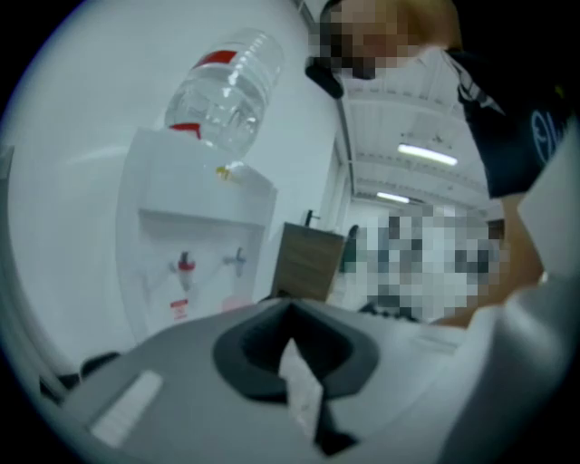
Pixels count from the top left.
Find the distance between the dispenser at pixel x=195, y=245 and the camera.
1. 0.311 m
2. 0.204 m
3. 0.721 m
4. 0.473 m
2

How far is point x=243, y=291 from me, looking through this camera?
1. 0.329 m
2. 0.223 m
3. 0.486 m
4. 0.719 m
1

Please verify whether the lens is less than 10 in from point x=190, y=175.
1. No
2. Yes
2

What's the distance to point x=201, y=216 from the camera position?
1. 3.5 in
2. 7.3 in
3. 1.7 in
2

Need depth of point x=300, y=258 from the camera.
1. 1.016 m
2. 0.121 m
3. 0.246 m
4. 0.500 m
1

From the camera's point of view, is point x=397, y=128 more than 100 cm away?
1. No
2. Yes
2

